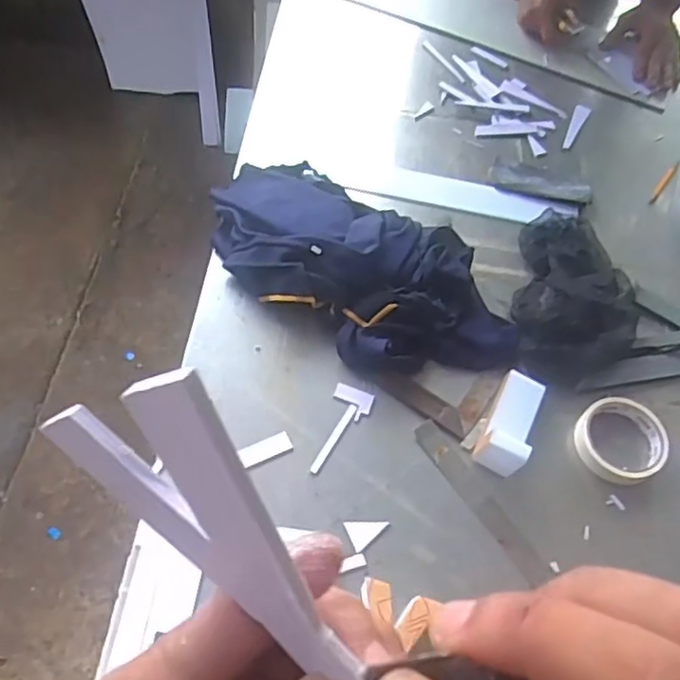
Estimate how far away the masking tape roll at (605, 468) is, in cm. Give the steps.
Edge pixels: (573, 441), (669, 441)
Actual size ≈ 10.3 cm
Size in pixels = 669 - 573 = 96 px
Focal length ≈ 660 px
Distance = focal length * actual size / size in pixels = 660 * 10.3 / 96 = 70.8 cm
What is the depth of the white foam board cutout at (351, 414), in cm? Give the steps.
Edge pixels: (348, 385), (315, 475)
Actual size ≈ 10.3 cm
Size in pixels = sqrt((348 - 315)^2 + (475 - 385)^2) = 96 px
Distance = focal length * actual size / size in pixels = 660 * 10.3 / 96 = 70.8 cm
